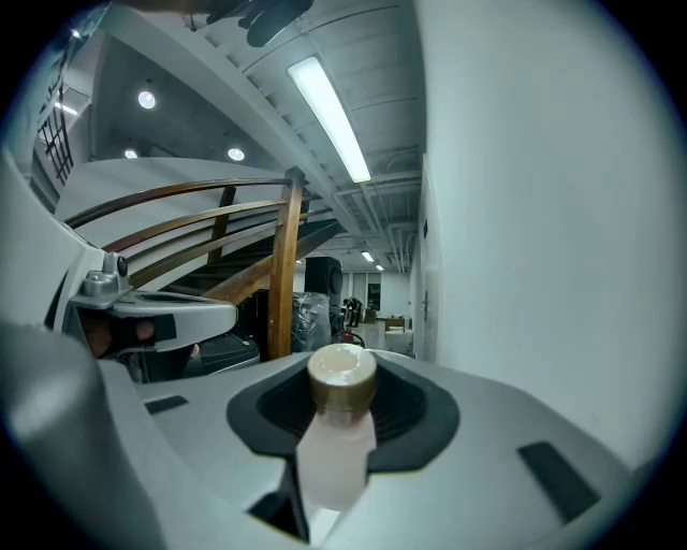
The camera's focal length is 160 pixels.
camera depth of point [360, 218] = 8.7 ft
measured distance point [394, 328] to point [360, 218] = 9.3 ft
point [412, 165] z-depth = 4.6 ft
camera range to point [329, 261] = 7.8 ft
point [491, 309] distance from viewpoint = 1.0 ft
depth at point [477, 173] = 1.0 ft
